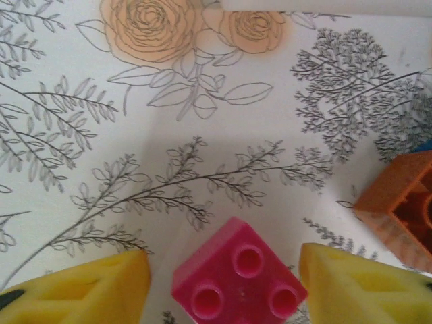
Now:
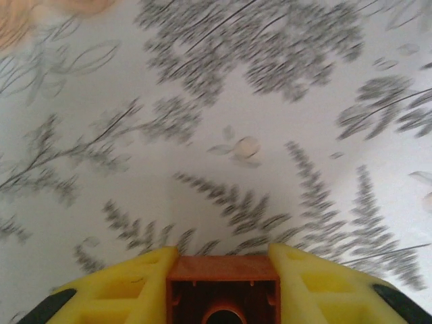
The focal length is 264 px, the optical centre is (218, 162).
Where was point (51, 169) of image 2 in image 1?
[189, 189]
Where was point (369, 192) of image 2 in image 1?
out of view
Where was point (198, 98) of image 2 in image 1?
[333, 154]
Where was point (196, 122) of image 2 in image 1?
[328, 174]
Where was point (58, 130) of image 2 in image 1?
[202, 153]
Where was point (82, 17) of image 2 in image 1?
[243, 53]
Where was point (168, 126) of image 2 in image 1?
[304, 173]
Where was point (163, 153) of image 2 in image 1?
[296, 197]
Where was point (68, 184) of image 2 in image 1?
[204, 207]
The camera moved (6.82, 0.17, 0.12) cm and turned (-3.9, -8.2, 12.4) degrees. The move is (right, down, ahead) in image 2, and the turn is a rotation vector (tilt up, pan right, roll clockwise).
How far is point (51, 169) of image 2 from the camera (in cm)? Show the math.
Match in image 1: (189, 189)
Lens distortion: small
Without the rotation = (189, 189) rotated by (3.9, 8.2, -12.4) degrees = (231, 172)
Shift in x = 231 - 51 = 180 px
Pixels from centre = 231 - 218 = 13 px
Depth = (focal length * move right - pixels from centre * move ahead) / shift = (264 * 6.82 - 13 * 0.12) / 180 = (1800.48 - 1.56) / 180 = 1798.92 / 180 = 10.0 cm
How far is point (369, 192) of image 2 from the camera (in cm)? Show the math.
Match in image 1: out of view, so can't triangulate
Depth ~ 9.7 cm
